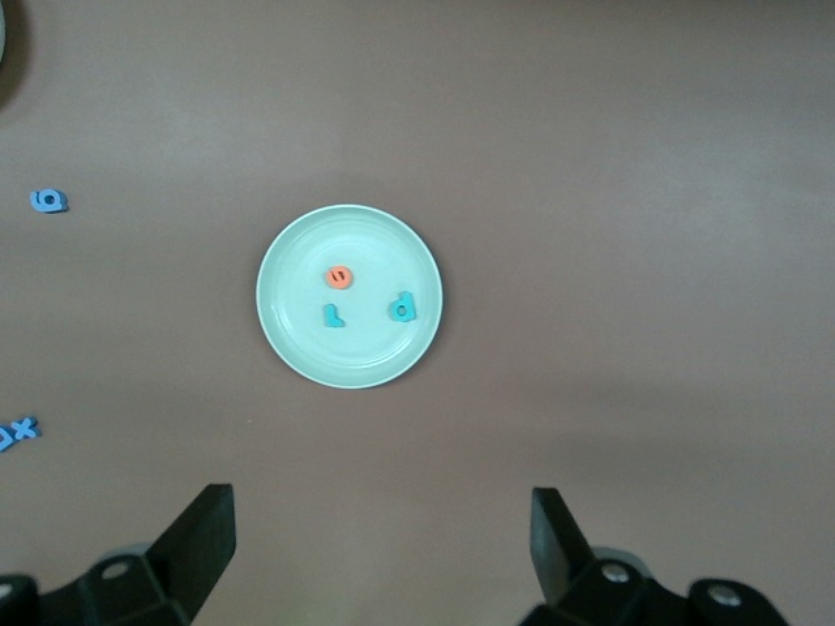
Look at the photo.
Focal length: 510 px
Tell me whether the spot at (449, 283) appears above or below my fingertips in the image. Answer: above
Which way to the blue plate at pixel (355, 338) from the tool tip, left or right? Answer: left
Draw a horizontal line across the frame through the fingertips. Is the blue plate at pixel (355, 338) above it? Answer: yes
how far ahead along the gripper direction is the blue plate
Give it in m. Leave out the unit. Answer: 0.406
